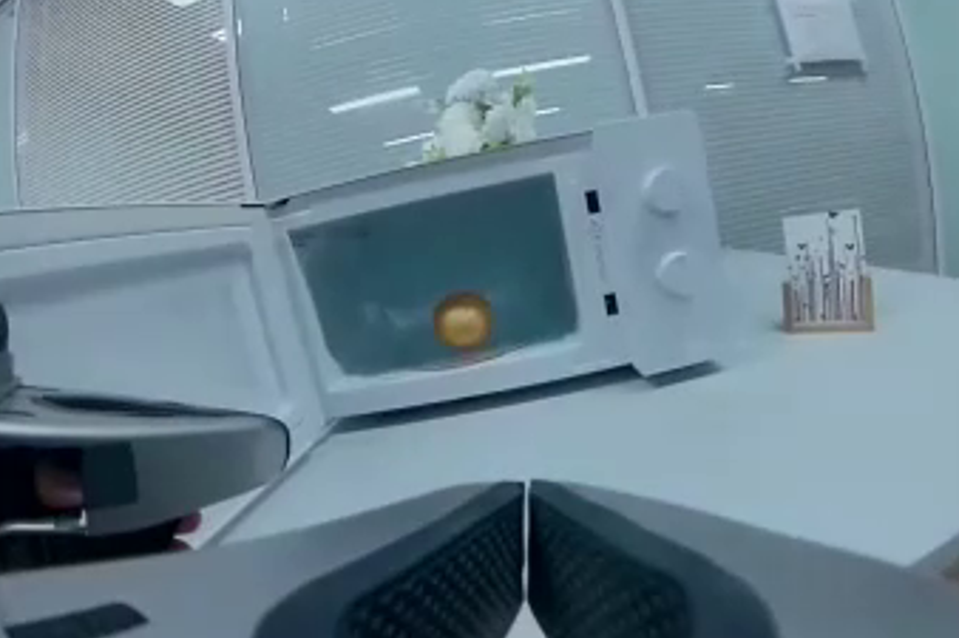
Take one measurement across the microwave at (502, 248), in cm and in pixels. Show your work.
Real span ≈ 23.4 cm
Endpoints: (481, 154), (532, 383)
Span in pixels = √((532 − 481)² + (383 − 154)²) = 235 px
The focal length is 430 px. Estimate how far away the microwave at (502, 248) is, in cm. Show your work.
Depth = focal length × real span / span in pixels = 430 × 23.4 / 235 = 42.8 cm
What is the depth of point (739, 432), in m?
0.29
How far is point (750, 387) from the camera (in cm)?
35.0
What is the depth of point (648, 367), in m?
0.40
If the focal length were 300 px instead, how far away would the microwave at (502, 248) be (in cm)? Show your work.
Depth = focal length × real span / span in pixels = 300 × 23.4 / 235 = 29.9 cm
